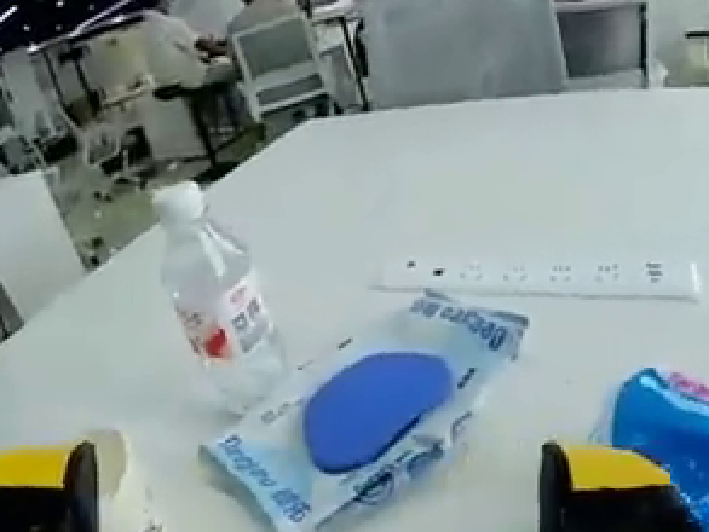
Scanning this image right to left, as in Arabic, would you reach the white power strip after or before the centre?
before
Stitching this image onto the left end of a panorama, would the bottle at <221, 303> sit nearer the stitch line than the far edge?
no
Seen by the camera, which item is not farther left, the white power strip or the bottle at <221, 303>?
the white power strip
